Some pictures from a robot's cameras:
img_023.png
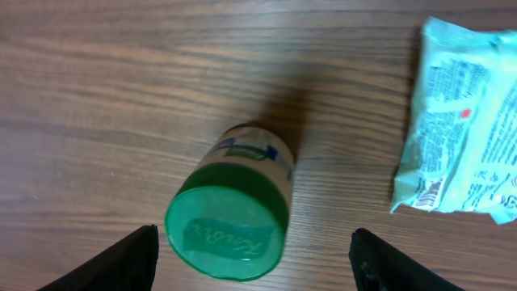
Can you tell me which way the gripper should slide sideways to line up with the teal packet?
right

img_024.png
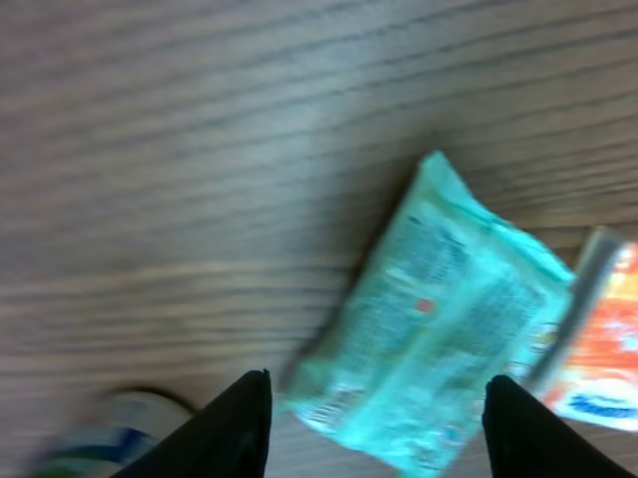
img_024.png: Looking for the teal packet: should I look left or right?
right

